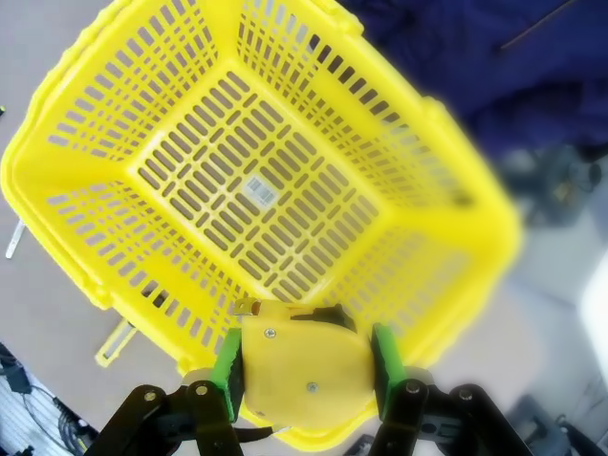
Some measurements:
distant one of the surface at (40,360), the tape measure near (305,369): the surface at (40,360)
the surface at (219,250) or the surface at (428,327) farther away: the surface at (219,250)
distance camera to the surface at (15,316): 14.6 inches
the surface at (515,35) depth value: 10.0 inches
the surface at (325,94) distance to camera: 11.7 inches
